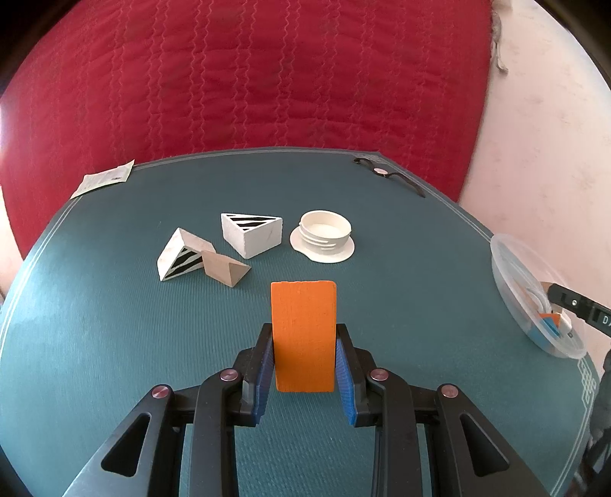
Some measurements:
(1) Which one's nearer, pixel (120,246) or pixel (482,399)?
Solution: pixel (482,399)
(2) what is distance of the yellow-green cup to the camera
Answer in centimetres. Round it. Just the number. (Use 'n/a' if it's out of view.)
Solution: n/a
